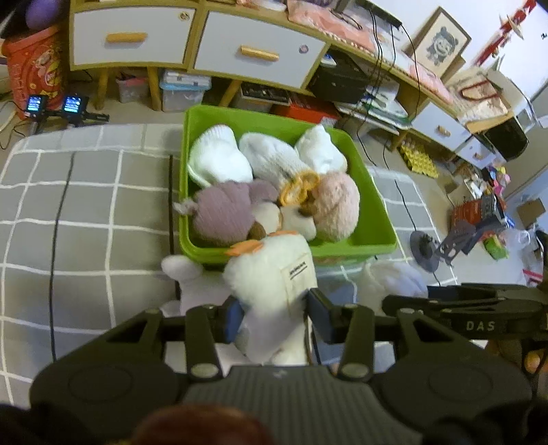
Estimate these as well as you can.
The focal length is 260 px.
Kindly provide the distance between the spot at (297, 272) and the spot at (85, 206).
~25.2 cm
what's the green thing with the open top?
a storage bin
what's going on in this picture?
a robot gripper is at a white plush toy in front of a green bin full of stuffed animals, in a cluttered room with drawers along the back.
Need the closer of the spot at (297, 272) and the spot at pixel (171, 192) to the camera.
The spot at (297, 272)
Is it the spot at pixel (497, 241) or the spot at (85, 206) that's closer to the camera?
The spot at (85, 206)
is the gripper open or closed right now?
it looks partly closed, with its dark fingers around a white plush toy.
